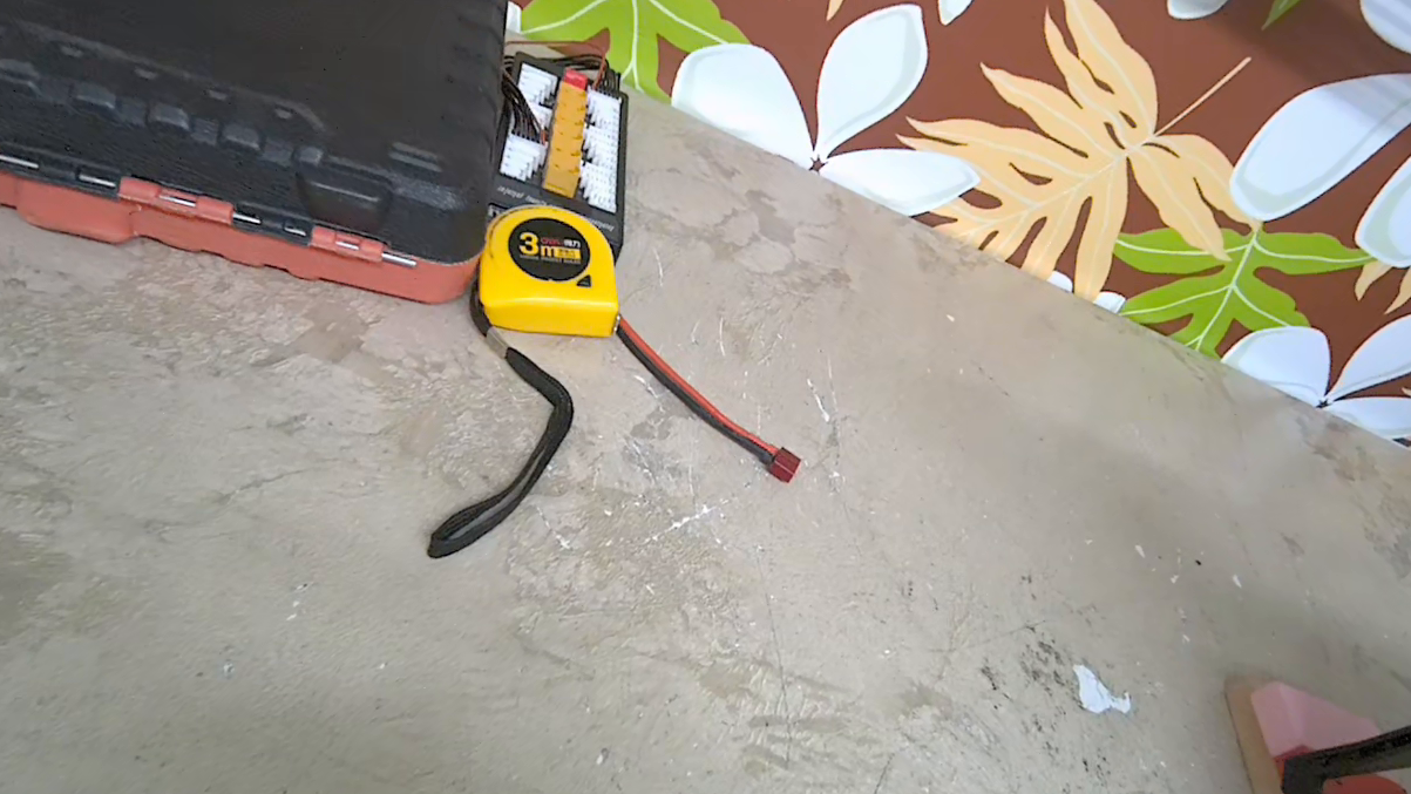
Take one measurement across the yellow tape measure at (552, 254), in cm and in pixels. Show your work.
True span ≈ 5.5 cm
Edge pixels: (546, 332), (556, 209)
Span in pixels = √((556 - 546)² + (332 - 209)²) = 123 px
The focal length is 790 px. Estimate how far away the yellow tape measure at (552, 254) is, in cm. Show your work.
Distance = focal length · true span / span in pixels = 790 · 5.5 / 123 = 35.3 cm
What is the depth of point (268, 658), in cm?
22.5
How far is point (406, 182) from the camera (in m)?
0.28
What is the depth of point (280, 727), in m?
0.22
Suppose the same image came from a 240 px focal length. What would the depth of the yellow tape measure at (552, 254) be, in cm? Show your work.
Distance = focal length · true span / span in pixels = 240 · 5.5 / 123 = 10.7 cm
